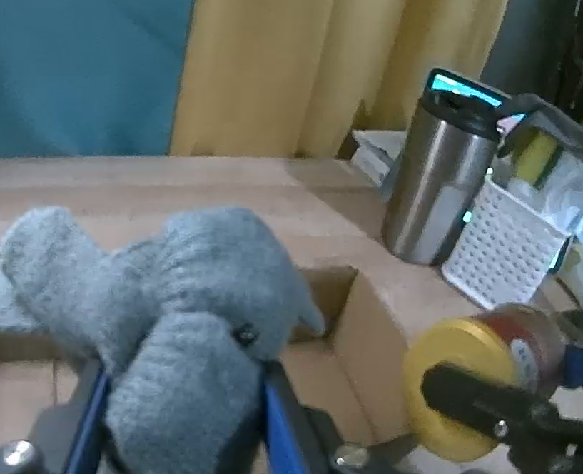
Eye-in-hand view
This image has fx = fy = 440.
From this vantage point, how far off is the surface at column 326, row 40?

48.0 cm

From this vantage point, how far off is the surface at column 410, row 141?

40.4 cm

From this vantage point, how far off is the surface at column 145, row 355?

9.8 cm

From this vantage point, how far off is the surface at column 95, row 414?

8.3 cm

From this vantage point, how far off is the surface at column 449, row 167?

38.5 cm

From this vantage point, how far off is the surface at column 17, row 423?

19.1 cm

